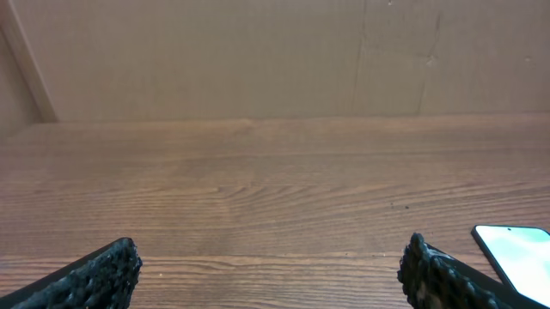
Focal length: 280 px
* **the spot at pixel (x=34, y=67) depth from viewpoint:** 56.3 cm.
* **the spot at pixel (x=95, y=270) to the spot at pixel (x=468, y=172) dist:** 48.3 cm.
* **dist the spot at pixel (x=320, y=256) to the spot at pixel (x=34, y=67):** 66.6 cm.
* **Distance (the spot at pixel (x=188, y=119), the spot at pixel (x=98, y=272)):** 57.5 cm.
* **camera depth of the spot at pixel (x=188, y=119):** 62.0 cm.
